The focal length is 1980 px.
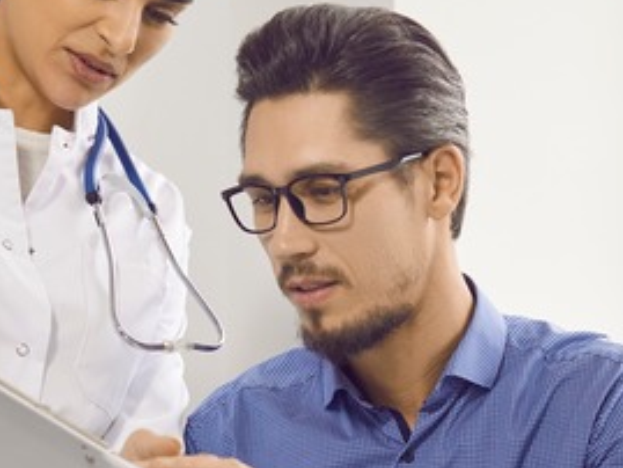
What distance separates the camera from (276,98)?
5.33 feet

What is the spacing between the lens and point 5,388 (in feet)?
4.20

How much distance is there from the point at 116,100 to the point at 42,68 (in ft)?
1.79

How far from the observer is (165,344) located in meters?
1.67

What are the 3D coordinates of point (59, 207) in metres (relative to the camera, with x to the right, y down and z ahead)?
(-0.21, -0.02, 1.65)

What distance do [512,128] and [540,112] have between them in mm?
50

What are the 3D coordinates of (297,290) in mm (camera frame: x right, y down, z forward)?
(-11, 46, 1610)

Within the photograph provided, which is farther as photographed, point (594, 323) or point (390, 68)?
point (594, 323)

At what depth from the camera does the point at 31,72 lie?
5.32 feet

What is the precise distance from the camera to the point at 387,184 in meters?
1.61

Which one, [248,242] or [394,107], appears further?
[248,242]

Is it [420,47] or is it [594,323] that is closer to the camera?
[420,47]

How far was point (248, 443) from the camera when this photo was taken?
171 cm

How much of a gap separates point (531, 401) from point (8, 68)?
1.70 feet

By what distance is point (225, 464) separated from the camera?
134 cm

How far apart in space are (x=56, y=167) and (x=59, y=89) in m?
0.08

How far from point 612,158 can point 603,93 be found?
3.1 inches

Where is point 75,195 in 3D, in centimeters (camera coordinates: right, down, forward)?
(-20, -3, 167)

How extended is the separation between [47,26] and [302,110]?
0.22 meters

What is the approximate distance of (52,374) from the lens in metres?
1.61

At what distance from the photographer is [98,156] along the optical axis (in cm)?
169
